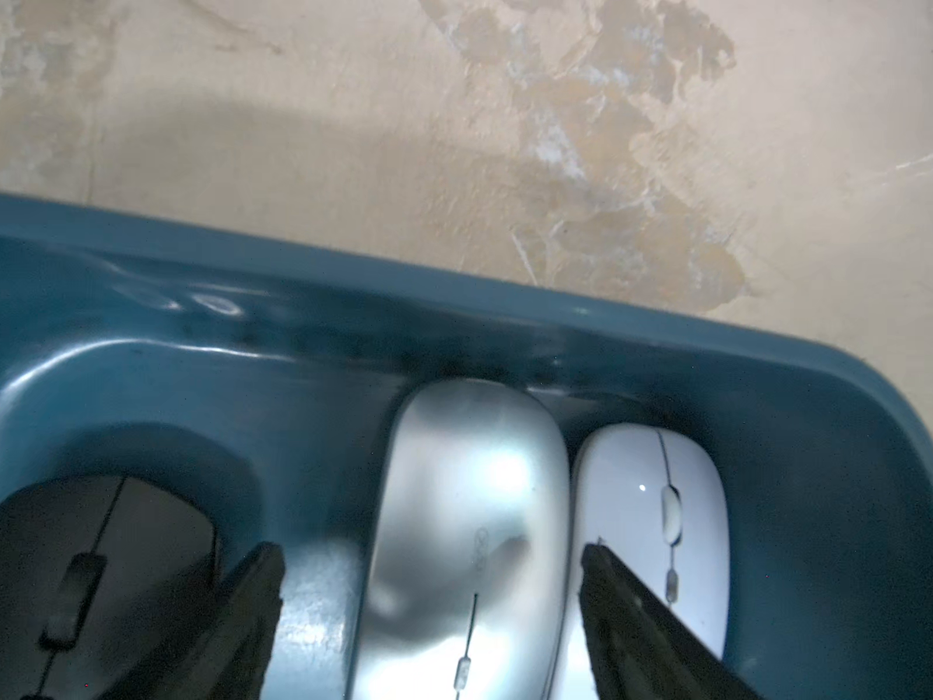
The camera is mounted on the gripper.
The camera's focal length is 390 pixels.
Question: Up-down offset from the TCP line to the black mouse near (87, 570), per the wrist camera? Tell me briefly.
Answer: Just 6 mm up.

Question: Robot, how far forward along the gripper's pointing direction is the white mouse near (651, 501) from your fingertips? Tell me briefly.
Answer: Around 25 mm forward.

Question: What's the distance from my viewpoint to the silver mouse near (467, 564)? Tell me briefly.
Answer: The depth is 103 mm.

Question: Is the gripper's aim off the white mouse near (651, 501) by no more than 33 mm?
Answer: no

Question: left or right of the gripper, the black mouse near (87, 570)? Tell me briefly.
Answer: That's left.

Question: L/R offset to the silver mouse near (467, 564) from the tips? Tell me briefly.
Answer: Approximately 8 mm to the right.

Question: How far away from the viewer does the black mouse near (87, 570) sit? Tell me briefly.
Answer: 88 mm, roughly.

